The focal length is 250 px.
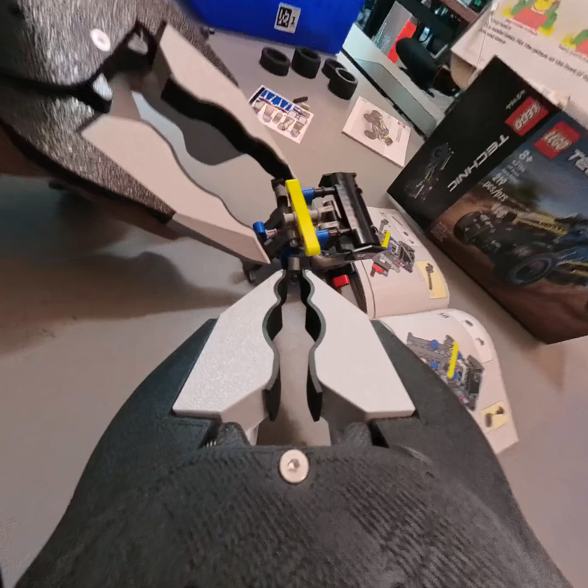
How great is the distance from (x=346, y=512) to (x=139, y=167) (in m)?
0.13

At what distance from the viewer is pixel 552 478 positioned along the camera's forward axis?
206 mm

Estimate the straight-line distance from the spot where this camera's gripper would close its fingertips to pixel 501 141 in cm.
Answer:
22.9

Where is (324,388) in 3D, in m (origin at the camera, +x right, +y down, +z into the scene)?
(0.009, 0.027, 0.069)

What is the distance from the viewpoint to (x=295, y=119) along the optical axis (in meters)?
0.32

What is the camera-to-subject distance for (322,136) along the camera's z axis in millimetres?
329

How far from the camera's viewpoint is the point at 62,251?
0.510 feet

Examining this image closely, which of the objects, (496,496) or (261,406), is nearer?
(496,496)

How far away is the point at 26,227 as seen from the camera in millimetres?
154

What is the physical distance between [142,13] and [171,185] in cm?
7.5

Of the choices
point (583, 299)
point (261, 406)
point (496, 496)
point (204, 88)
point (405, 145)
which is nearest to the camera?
point (496, 496)

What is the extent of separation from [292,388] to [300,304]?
0.210ft

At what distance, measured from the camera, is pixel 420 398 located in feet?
0.22

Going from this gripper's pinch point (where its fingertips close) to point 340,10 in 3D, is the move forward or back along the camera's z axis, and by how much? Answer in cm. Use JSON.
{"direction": "forward", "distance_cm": 26.1}

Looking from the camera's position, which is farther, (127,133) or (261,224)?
(261,224)

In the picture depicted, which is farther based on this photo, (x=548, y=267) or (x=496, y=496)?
(x=548, y=267)

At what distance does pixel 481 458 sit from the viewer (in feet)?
0.18

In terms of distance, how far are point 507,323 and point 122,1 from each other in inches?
15.44

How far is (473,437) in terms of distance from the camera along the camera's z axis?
58 mm

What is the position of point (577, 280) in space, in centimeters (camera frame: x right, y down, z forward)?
(26.7, -1.3, 23.3)

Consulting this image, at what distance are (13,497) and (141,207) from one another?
0.14 meters

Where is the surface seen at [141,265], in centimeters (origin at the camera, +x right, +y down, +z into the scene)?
(-10.4, -2.0, 16.9)

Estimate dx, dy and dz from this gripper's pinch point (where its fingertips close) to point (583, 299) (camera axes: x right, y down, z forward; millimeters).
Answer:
(278, 20, 84)

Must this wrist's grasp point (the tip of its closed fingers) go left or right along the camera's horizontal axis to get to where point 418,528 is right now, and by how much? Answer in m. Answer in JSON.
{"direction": "right", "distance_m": 0.021}

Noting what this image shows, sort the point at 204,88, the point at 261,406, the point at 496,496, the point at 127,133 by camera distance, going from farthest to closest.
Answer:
1. the point at 204,88
2. the point at 127,133
3. the point at 261,406
4. the point at 496,496

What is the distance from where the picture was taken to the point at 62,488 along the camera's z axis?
11.1 cm

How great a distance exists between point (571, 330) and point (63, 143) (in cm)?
41.7
